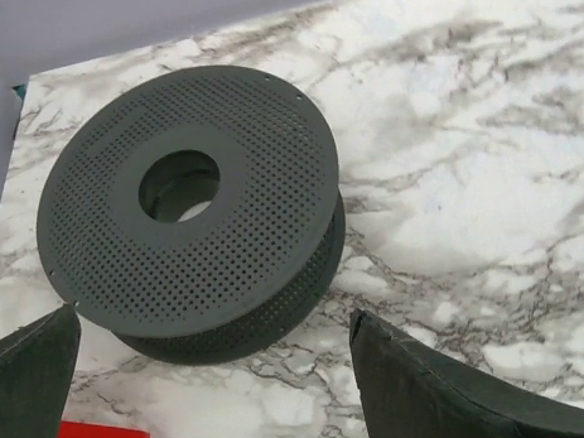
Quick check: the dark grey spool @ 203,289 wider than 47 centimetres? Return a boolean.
false
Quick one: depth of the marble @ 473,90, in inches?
14.4
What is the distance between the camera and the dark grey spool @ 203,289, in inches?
10.8
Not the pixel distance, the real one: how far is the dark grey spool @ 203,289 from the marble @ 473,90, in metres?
0.258
